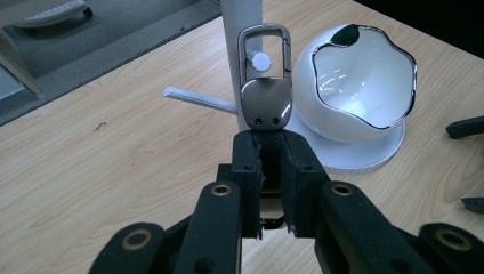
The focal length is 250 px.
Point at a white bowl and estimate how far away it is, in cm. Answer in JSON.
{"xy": [355, 71], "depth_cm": 31.8}
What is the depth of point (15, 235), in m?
0.275
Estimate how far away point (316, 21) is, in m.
0.469
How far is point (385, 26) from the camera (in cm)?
44.9
